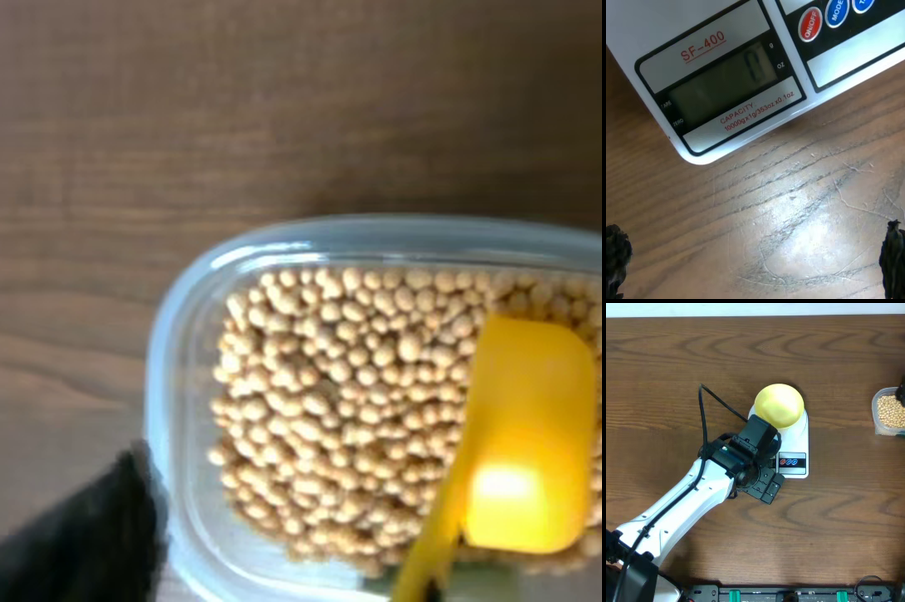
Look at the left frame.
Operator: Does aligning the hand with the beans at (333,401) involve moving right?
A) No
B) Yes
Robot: A
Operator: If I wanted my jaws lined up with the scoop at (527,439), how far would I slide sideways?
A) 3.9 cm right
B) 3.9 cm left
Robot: A
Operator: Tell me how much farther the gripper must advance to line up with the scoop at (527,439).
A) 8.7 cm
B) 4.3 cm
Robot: B
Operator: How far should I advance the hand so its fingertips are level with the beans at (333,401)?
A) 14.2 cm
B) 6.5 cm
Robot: B
